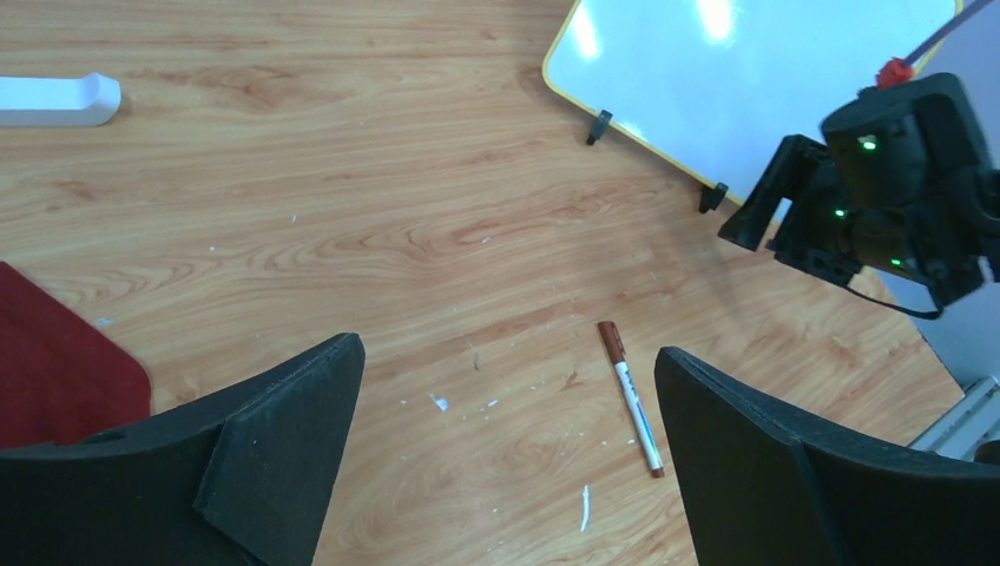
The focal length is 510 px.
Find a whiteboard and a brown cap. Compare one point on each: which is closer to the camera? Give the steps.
Whiteboard: pixel (717, 76), depth ≈ 54.4 cm
Brown cap: pixel (605, 327), depth ≈ 46.4 cm
Compare the depths: 46.4 < 54.4
Answer: brown cap
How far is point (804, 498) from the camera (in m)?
0.073
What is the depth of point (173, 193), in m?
0.384
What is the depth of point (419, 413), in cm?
37.7
